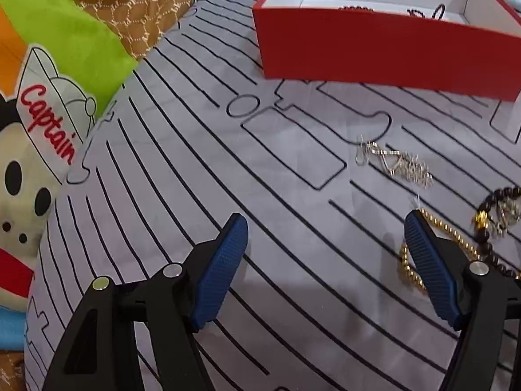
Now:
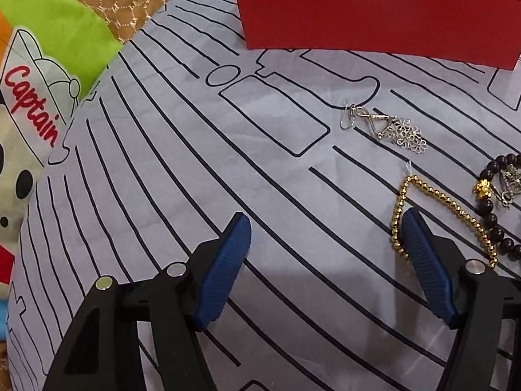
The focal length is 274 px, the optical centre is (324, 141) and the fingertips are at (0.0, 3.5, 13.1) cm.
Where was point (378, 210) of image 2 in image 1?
[390, 240]
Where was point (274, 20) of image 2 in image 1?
[291, 53]
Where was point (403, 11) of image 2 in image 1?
[414, 50]
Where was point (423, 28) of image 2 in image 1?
[432, 66]
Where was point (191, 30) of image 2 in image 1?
[207, 53]
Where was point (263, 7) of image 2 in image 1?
[281, 41]
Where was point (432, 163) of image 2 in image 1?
[437, 196]
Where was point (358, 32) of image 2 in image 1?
[371, 67]
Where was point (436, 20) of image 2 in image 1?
[445, 59]
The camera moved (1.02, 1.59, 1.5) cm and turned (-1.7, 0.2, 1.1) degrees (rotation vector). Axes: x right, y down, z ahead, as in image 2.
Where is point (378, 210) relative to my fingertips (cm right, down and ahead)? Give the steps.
In image 1: (390, 240)
Lens distortion: too large to triangulate
Depth ≈ 12.5 cm
Right of the camera = (x - centre x) * depth / focal length = (378 - 324) * 12.5 / 274 = 2.5 cm
Down from the camera = (y - centre y) * depth / focal length = (210 - 141) * 12.5 / 274 = 3.1 cm
From the fingertips = (right, down, depth) - fingertips = (2.5, 3.1, 12.5) - (0.0, 3.5, 13.1) = (2.5, -0.4, -0.6) cm
Between the fingers? maybe
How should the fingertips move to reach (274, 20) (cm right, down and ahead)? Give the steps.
In image 1: (291, 53)
Lens distortion: too large to triangulate
Depth ≈ 18.2 cm
Right of the camera ≈ -3.6 cm
Down from the camera ≈ -8.8 cm
From the fingertips = (right, down, depth) - fingertips = (-3.6, -8.8, 18.2) - (0.0, 3.5, 13.1) = (-3.6, -12.3, 5.1) cm
Between the fingers? no
